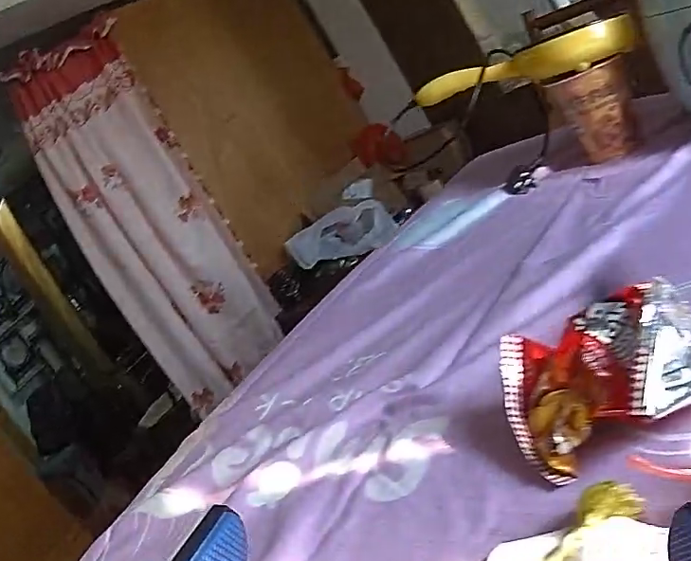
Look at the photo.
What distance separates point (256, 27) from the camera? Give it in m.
roughly 2.45 metres
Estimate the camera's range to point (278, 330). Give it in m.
roughly 2.18 metres
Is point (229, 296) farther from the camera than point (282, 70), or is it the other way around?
point (282, 70)
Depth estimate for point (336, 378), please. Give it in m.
roughly 0.50 metres
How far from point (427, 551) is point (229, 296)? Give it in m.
roughly 1.90 metres
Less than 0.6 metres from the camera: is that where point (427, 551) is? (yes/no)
yes
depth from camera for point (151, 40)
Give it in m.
roughly 2.07 metres
